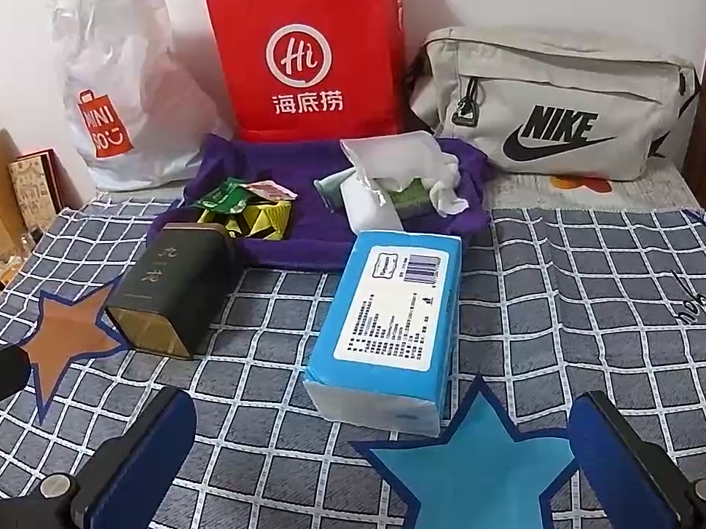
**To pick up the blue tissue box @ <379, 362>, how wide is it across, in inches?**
about 3.6 inches

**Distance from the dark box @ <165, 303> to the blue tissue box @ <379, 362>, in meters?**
about 0.185 meters

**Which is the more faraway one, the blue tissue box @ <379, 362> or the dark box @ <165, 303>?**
the dark box

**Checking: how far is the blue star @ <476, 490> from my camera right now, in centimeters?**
about 26.3 centimeters

